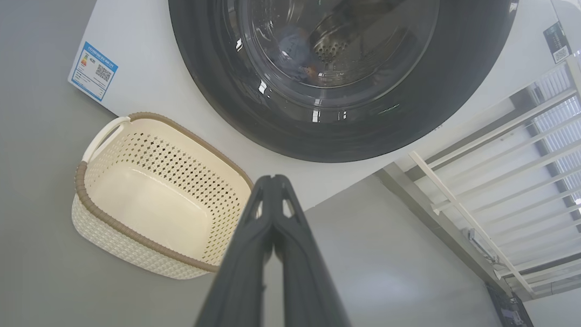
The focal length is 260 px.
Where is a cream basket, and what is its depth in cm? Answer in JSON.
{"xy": [113, 241], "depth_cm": 35.3}
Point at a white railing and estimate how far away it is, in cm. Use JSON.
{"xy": [501, 174], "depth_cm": 139.4}
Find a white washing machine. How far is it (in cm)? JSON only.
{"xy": [141, 40], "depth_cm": 43.2}
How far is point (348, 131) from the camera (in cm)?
45.7
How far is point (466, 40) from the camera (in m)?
0.352
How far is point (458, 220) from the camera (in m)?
1.593
